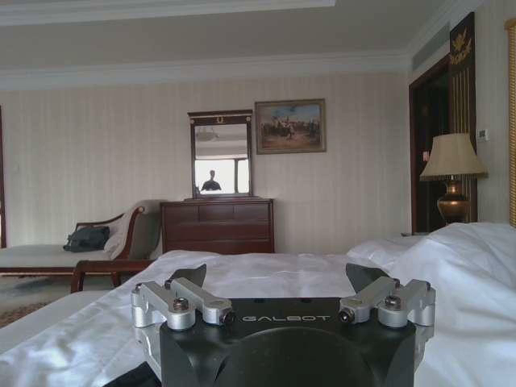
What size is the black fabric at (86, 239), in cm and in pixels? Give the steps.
Real size ≈ 40.3 cm
Edges: (68, 239), (107, 239)
Size in pixels = 107 − 68 = 39 px
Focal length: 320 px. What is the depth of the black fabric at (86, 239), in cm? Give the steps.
Depth = focal length × real size ÷ size in pixels = 320 × 40.3 ÷ 39 = 330.7 cm
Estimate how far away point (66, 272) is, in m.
3.04
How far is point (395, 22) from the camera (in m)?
2.94
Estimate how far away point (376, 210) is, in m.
3.59
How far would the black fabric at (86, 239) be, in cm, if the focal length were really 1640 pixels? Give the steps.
Depth = focal length × real size ÷ size in pixels = 1640 × 40.3 ÷ 39 = 1694.7 cm
